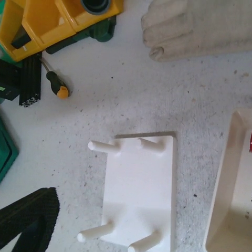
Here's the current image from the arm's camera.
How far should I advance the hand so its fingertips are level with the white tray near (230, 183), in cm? about 10.9 centimetres
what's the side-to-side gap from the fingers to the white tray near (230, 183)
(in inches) right 3.5 inches
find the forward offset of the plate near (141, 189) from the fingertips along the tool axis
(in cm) about 15.4 centimetres
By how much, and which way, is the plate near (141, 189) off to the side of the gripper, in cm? left 1.6 centimetres
